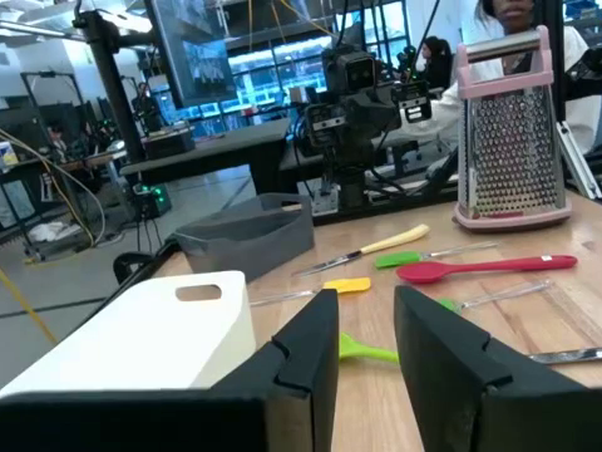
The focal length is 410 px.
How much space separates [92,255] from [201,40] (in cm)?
330.7

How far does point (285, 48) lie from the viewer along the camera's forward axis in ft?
14.02

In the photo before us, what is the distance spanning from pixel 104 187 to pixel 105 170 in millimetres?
201

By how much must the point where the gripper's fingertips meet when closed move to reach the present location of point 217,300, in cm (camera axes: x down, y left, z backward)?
(6.1, 10.7, -33.9)

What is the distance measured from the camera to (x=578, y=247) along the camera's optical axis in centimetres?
46.7

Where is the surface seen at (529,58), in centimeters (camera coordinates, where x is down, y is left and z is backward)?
(-23.1, -31.6, -54.0)

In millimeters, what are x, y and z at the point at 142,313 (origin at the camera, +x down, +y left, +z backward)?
(97, 175, -458)

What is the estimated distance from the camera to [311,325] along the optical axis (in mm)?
81

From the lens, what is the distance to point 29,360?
231.7 centimetres

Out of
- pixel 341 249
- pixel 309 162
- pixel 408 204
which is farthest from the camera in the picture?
pixel 309 162

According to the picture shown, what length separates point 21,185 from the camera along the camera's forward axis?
4565mm

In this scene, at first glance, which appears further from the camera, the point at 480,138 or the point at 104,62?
the point at 104,62

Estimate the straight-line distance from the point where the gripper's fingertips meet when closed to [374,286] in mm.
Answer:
400

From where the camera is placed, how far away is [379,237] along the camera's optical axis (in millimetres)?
644

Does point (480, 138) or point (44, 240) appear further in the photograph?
point (44, 240)

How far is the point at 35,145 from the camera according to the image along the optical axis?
14.617ft

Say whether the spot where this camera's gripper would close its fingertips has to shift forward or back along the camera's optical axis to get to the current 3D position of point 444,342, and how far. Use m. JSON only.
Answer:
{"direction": "back", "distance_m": 0.038}

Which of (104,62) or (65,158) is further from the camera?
(65,158)

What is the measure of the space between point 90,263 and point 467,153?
12.627 feet

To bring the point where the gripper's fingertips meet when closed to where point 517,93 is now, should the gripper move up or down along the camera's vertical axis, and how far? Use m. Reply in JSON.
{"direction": "up", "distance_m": 0.193}

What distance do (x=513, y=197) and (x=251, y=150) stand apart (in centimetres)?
74.8

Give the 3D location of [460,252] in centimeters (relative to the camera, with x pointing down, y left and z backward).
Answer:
(3.6, -21.4, -53.0)

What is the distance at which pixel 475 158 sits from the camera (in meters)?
0.56

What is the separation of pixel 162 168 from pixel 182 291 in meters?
0.81

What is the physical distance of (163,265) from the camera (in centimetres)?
74.0

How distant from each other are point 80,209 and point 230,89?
12.053ft

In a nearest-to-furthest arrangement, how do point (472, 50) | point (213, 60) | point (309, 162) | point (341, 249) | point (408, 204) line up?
point (472, 50)
point (341, 249)
point (408, 204)
point (309, 162)
point (213, 60)
